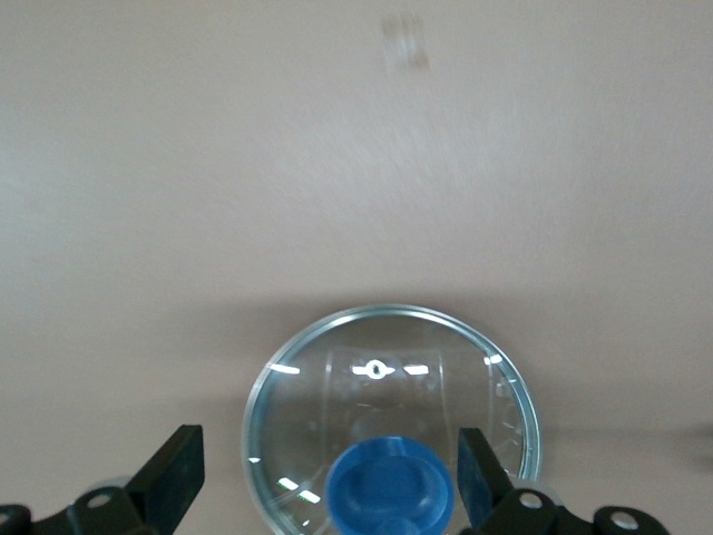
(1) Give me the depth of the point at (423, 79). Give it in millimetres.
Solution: 230 mm.
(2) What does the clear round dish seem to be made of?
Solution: It looks like it is made of glass.
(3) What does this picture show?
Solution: It shows a robot gripper's black fingers near a clear round dish and a round blue object on a pale surface.
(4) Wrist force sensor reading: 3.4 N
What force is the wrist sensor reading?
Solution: 3.4 N
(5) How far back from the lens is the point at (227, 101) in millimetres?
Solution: 237 mm.
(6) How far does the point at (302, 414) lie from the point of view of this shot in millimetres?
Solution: 250 mm.
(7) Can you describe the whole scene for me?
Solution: A round, clear dish sits on a plain, pale surface, with a small round blue object in or over it near the bottom of the view. Two black gripper fingers reach in from the lower left and lower right. Bright reflections of lights show on the clear dish, and there is a small faded mark on the surface near the top.
